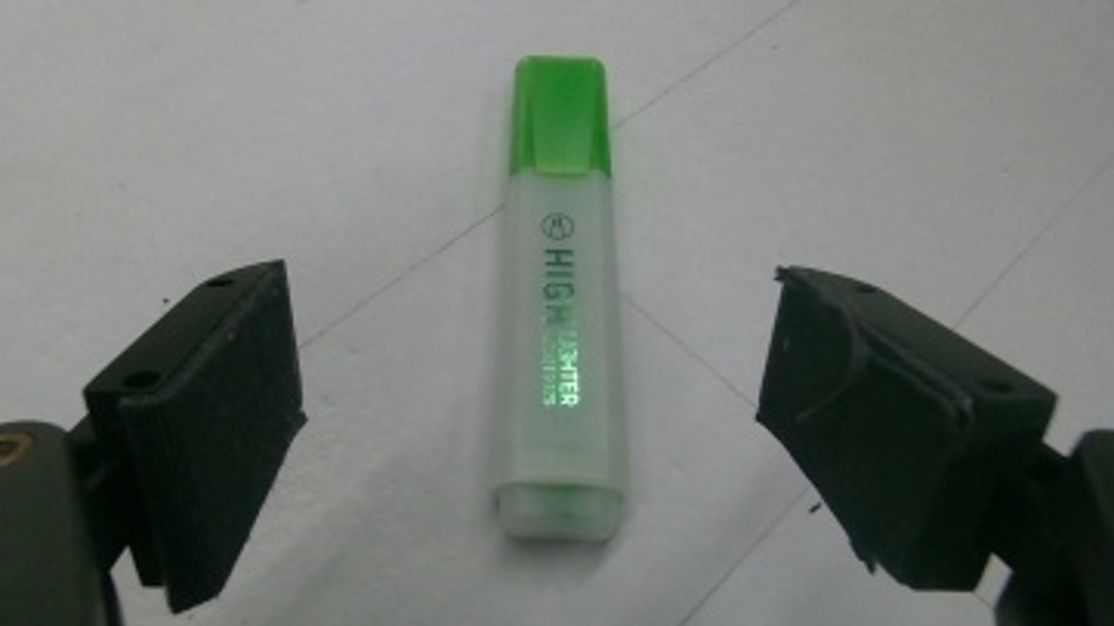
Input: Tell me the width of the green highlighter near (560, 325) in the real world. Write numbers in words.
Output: twenty-four millimetres
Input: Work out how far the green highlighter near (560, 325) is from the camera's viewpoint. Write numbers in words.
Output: one hundred thirty-four millimetres
